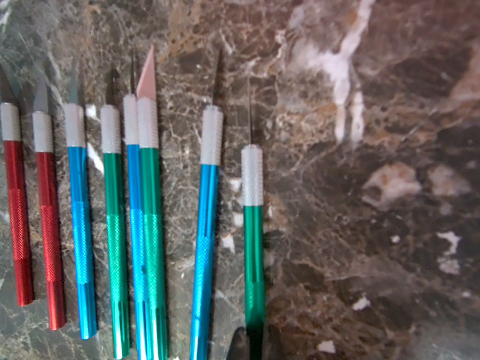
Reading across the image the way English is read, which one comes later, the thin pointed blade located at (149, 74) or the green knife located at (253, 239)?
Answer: the green knife
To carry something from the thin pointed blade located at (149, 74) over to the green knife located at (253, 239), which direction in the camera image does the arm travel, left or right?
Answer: right
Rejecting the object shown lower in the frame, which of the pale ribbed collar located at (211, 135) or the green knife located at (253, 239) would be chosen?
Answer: the pale ribbed collar
